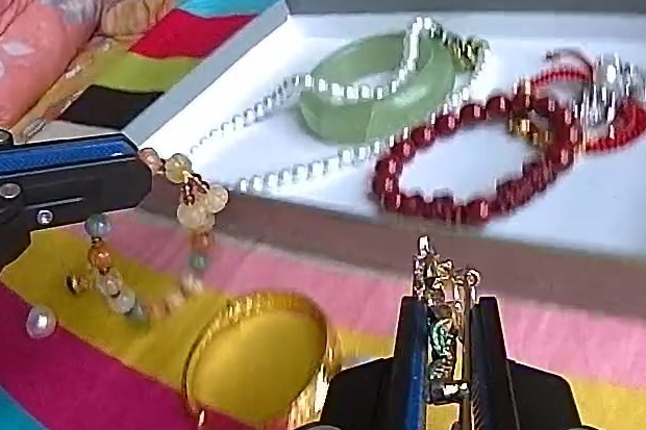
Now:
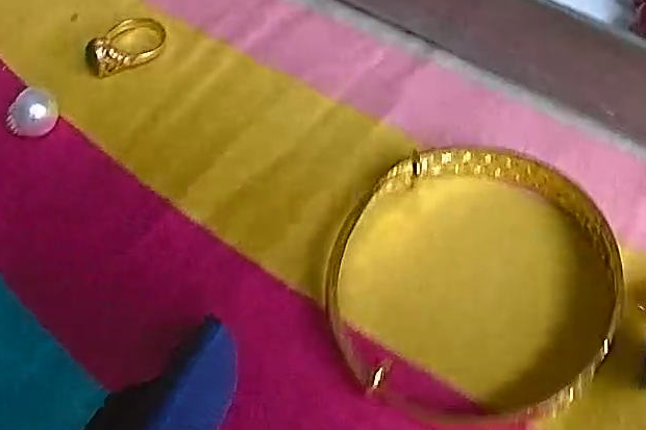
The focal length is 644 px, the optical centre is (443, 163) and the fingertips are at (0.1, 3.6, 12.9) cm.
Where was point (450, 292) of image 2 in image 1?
[253, 374]
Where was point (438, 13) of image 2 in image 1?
[251, 222]
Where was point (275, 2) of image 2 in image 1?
[173, 235]
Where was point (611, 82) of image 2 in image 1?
[348, 239]
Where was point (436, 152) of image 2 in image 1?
[242, 303]
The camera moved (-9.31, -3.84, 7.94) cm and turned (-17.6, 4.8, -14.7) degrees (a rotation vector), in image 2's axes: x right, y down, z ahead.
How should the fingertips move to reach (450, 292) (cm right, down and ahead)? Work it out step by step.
In image 1: (253, 374)
Lens distortion: too large to triangulate
Depth ≈ 13.0 cm
Right of the camera = (x − centre x) × depth ÷ focal length = (450 − 443) × 13.0 ÷ 644 = 0.1 cm
Down from the camera = (y − centre y) × depth ÷ focal length = (292 − 163) × 13.0 ÷ 644 = 2.6 cm
Offset = (right, down, depth) − fingertips = (0.1, 2.6, 13.0) − (0.1, 3.6, 12.9) = (0.0, -1.0, 0.1) cm
If I closed now, would that point be between the fingertips? yes
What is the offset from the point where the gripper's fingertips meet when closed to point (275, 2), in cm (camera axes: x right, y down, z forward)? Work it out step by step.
In image 1: (173, 235)
Lens distortion: too large to triangulate
Depth ≈ 18.3 cm
Right of the camera ≈ -5.0 cm
Down from the camera ≈ -4.8 cm
Offset = (right, down, depth) − fingertips = (-5.0, -4.8, 18.3) − (0.1, 3.6, 12.9) = (-5.1, -8.4, 5.4) cm
If I closed now, would that point be between the fingertips? no
